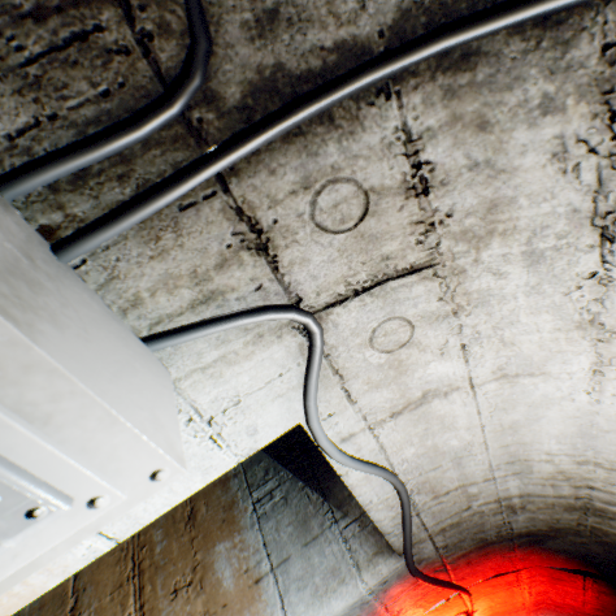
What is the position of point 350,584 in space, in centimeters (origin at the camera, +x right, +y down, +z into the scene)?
(19, 114, 184)

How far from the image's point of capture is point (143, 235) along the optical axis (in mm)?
739

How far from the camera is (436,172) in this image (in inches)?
29.6

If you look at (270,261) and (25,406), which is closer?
(25,406)

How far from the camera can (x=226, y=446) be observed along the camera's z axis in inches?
42.7

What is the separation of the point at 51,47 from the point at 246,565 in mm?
2159

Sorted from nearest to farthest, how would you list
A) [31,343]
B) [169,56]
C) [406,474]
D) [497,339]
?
1. [31,343]
2. [169,56]
3. [497,339]
4. [406,474]

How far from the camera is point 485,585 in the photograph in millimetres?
2296

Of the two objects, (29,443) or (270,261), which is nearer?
(29,443)

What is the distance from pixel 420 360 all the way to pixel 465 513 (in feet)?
3.27

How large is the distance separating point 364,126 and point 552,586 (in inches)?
110

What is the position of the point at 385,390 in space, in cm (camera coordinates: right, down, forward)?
(22, 22, 115)

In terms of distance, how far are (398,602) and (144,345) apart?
6.33ft

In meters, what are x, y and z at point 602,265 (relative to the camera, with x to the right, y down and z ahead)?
(0.62, -0.09, 0.82)

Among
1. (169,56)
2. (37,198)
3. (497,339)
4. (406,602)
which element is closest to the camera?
(169,56)

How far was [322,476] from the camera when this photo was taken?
2219mm

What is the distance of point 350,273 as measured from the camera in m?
0.89

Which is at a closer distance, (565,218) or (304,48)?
(304,48)

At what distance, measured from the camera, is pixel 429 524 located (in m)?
1.71

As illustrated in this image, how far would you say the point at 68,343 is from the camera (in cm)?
55

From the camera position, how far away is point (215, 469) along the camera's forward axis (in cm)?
111

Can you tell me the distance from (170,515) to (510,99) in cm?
255

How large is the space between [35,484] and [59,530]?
11 cm
